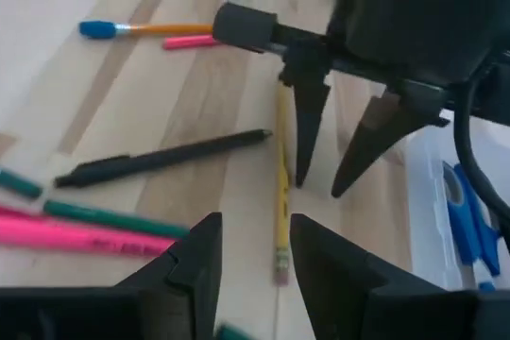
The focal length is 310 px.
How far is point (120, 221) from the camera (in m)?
0.15
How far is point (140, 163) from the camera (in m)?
0.18
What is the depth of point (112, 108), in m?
0.20
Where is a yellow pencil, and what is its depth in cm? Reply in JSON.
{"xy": [280, 261], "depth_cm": 18.1}
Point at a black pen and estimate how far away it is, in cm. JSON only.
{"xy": [96, 171], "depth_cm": 16.5}
